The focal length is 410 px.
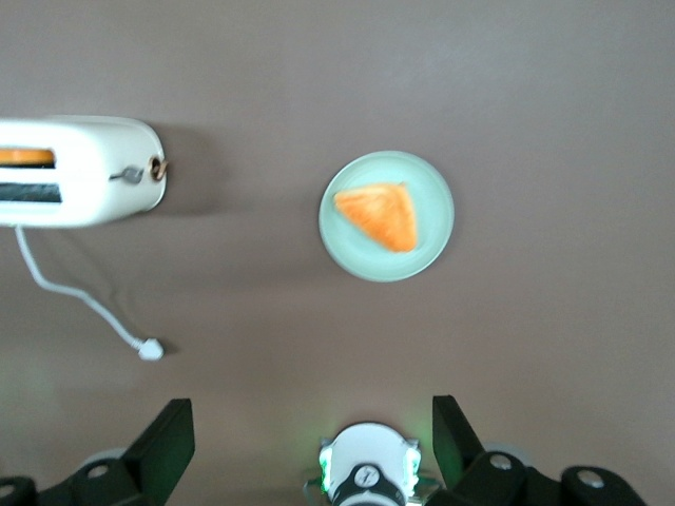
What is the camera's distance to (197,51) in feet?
1.919

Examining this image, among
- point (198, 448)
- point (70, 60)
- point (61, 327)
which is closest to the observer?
point (70, 60)

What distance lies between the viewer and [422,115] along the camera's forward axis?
0.590 m

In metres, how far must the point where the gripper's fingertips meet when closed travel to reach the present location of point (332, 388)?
0.615

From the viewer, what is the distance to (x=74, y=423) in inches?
31.77

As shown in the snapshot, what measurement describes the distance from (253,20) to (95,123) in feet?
0.842

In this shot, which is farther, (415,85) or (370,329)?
(370,329)

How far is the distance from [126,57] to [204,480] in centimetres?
79.2

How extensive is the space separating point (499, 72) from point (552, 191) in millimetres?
192

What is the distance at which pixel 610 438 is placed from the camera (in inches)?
28.84

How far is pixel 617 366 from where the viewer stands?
68.9 centimetres

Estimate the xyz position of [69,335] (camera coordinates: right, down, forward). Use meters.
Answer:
(-0.506, 0.152, 0.746)

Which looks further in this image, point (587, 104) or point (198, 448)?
point (198, 448)

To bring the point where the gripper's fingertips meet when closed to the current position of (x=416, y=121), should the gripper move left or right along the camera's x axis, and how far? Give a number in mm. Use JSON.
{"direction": "right", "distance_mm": 118}

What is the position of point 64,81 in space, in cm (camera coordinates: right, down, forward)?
(-42.1, -26.2, 61.0)

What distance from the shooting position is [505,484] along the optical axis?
0.284 ft

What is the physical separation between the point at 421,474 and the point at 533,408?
25.1cm

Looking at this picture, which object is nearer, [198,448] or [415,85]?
[415,85]

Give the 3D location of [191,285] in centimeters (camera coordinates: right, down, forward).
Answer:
(-25.9, 5.4, 69.7)

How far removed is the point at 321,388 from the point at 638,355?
0.548 m

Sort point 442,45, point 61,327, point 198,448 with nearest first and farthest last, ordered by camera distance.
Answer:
point 442,45, point 61,327, point 198,448

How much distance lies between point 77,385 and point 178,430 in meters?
0.821

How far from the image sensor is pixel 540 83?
56.7 cm

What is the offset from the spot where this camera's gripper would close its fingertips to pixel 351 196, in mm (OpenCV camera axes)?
(24, -138, 450)

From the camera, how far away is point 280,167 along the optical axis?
62.6cm

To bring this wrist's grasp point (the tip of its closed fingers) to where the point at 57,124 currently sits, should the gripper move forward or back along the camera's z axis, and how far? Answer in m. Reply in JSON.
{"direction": "forward", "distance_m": 0.322}

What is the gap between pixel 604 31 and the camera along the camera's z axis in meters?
0.542
